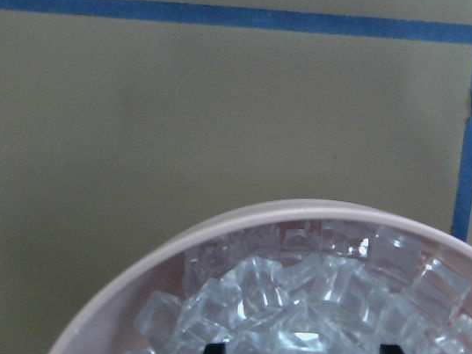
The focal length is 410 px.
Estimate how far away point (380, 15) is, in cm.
21.4
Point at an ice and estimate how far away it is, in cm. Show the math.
Pixel: (439, 290)
Edge pixels: (423, 312), (453, 271)
Size in the image = √((453 - 423)² + (312 - 271)²) = 51 px
True size ≈ 2.3 cm
Distance from the camera = focal length · true size / size in the image = 410 · 2.3 / 51 = 18.5 cm
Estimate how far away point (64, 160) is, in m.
0.218
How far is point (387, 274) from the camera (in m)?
0.174
